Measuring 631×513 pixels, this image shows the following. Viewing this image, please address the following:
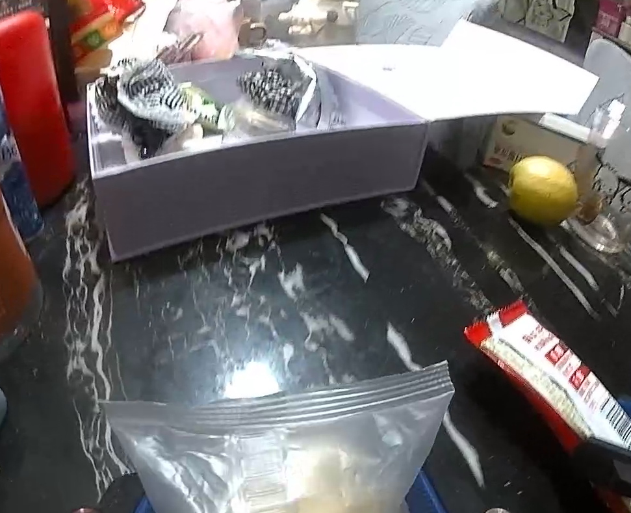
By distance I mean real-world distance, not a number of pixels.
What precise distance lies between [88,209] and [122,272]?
0.086m

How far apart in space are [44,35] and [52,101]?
0.056 meters

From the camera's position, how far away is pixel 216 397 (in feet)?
0.521

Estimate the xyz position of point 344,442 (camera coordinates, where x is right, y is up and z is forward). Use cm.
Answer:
(0.7, -4.3, 8.5)

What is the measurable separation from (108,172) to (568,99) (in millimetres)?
442

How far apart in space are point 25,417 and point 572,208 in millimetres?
382

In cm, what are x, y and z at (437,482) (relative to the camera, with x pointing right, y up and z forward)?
(3.1, -5.4, 8.4)

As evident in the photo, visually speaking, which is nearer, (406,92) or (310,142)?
(310,142)

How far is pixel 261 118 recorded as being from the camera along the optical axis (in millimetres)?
323

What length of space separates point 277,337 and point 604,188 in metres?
0.283

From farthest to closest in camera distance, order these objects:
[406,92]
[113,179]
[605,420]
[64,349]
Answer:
[406,92], [113,179], [64,349], [605,420]

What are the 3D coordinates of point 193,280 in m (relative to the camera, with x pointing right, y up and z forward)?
(-0.066, -0.012, 0.211)

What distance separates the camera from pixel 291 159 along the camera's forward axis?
23.7cm

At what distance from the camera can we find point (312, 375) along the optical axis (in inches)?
6.80

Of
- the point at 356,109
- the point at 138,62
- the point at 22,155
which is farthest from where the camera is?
the point at 356,109

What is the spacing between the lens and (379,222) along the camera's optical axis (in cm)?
26.8

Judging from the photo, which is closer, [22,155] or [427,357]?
[427,357]

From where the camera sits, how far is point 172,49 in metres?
0.368

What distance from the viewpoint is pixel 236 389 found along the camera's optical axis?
0.537 ft

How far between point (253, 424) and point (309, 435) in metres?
0.013

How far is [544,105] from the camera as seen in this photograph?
33.7cm

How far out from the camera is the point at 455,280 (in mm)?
232

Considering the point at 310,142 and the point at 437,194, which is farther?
the point at 437,194
